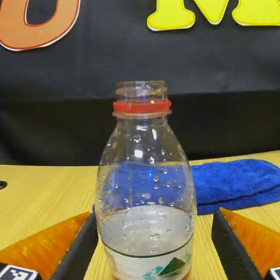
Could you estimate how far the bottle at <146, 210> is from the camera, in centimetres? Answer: 11.3
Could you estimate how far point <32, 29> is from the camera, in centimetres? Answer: 52.5
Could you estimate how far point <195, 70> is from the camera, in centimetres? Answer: 48.4
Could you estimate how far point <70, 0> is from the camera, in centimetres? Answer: 49.8
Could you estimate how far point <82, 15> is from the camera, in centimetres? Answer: 49.9
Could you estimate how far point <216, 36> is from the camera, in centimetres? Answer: 46.2
